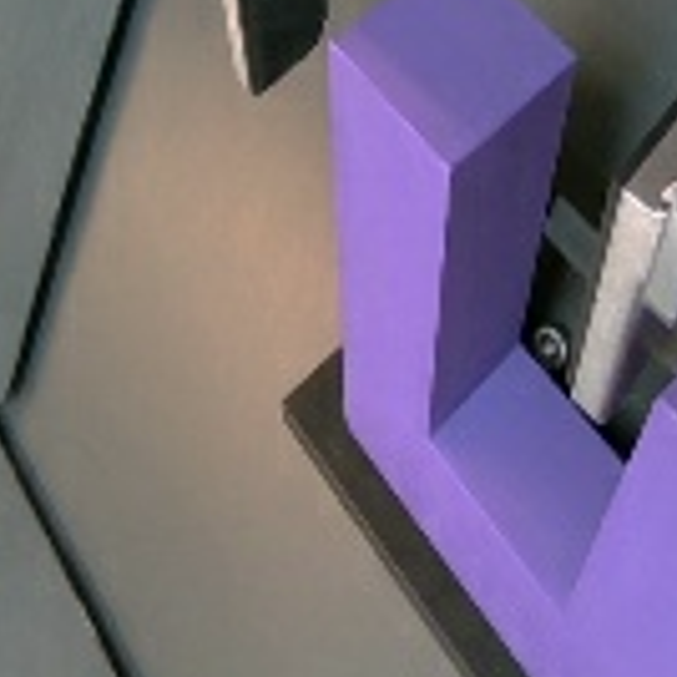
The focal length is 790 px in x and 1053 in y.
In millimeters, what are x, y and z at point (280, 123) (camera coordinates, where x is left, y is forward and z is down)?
(19, 266, -54)

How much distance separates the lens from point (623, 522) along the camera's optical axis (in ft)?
0.403

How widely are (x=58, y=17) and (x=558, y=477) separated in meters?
0.234

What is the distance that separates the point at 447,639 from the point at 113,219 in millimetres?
199

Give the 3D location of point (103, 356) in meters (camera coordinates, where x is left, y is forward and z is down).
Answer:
(0.097, 0.332, 0.006)

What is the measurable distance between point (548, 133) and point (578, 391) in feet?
0.115

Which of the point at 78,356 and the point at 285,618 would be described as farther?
the point at 78,356

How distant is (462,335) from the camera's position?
6.20 inches

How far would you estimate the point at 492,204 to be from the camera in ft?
0.449

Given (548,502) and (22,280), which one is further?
(22,280)

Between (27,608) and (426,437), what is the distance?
0.238 metres

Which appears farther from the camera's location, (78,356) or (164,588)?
(78,356)

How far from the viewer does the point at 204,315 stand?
0.293 metres

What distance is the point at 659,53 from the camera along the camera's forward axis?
7.47 inches

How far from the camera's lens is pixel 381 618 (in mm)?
250

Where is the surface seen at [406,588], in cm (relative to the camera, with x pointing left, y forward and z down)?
(-1.7, 19.8, 4.7)

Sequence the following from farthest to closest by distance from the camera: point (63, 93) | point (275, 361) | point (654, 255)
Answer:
point (63, 93)
point (275, 361)
point (654, 255)

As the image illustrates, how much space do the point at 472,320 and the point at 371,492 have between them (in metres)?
0.063

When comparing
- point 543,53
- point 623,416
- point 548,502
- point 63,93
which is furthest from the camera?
point 63,93

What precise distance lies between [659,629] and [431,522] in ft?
0.240

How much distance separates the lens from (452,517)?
182 millimetres

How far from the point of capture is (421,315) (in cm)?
15.0

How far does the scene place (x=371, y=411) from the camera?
0.195 meters
